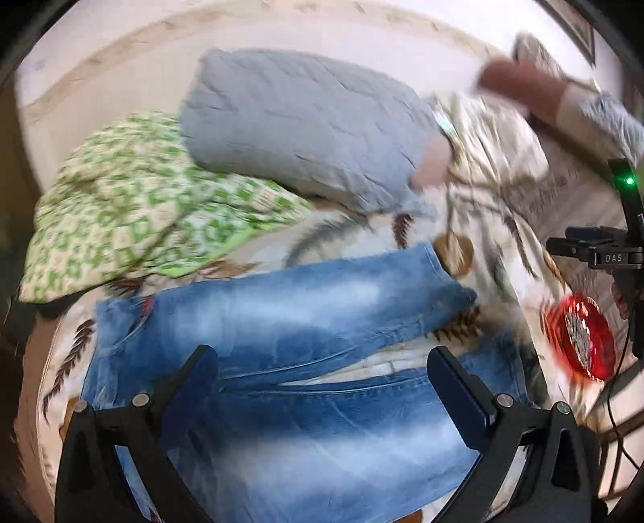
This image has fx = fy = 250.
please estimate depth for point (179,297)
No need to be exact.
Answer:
0.29 m
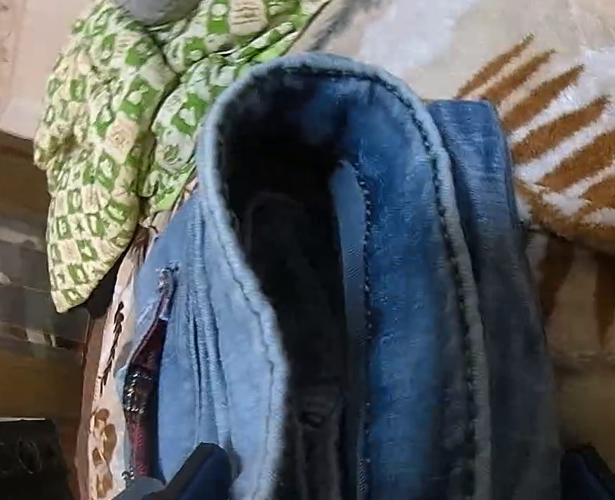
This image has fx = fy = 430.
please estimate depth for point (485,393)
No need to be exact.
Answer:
0.08 m
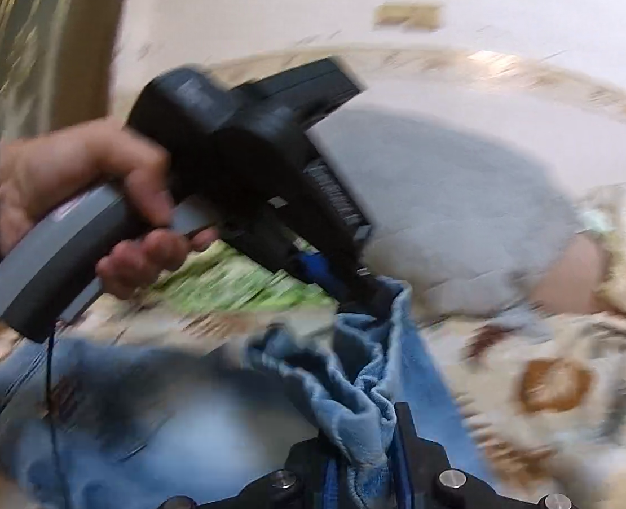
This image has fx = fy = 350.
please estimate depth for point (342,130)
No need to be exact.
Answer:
0.69 m
